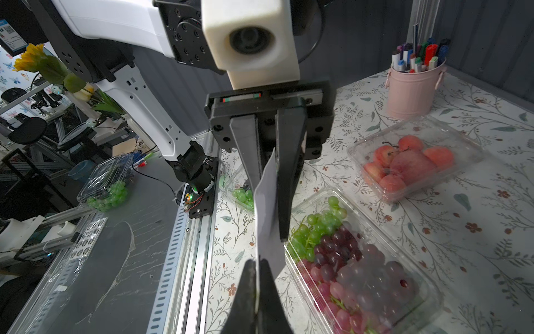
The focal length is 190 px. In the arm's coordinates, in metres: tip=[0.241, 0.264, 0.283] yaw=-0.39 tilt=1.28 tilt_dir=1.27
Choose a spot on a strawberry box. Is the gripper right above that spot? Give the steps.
Strawberry box: pixel (412, 165)
Going straight down, the gripper lands: below the picture
Error right in the picture ≈ 0.214 m
Error up in the picture ≈ 0.199 m
Picture right, in the arm's axes = (cos(yaw), sin(yaw)) = (cos(-0.39), sin(-0.39)) = (0.925, -0.380)
Picture up, in the arm's axes = (-sin(yaw), cos(yaw)) = (0.380, 0.925)
Move = error right × picture right + error up × picture up = 0.214 × (0.925, -0.380) + 0.199 × (0.380, 0.925) = (0.274, 0.103) m
New position = tip + move = (0.241, 0.264) + (0.274, 0.103) = (0.515, 0.367) m
Distance to move = √(0.274² + 0.103²) = 0.293 m
Lined up (within 0.02 m)? 0.293 ≥ 0.02, so no
